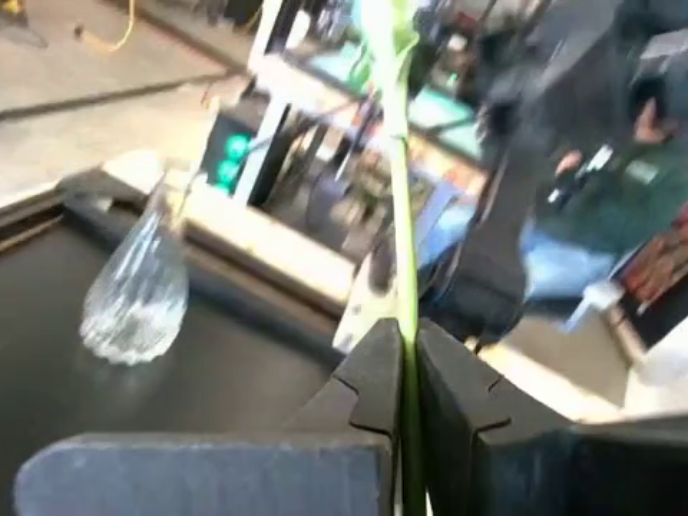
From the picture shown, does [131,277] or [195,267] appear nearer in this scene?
[131,277]

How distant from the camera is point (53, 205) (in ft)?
1.40

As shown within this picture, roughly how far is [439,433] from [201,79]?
4071mm

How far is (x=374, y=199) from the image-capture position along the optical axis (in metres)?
2.55

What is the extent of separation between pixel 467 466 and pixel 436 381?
0.054 ft

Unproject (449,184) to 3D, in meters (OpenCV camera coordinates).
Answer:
(0.307, -0.214, 1.337)

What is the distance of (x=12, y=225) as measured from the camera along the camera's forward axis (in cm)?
39.1

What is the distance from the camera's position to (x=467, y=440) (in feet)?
0.20

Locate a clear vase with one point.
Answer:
[132,293]

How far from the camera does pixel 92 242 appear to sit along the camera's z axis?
430 mm

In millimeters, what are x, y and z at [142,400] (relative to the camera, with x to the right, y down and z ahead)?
(-139, 99, 326)

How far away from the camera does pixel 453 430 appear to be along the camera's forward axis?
6.6 centimetres

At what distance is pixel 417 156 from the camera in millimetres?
1373

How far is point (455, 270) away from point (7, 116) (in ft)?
8.12

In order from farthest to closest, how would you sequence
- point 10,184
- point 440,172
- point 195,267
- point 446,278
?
point 10,184 → point 440,172 → point 195,267 → point 446,278

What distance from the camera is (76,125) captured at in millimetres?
2350

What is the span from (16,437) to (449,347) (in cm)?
29.4

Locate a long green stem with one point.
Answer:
(402, 171)

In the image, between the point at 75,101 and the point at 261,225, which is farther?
the point at 75,101
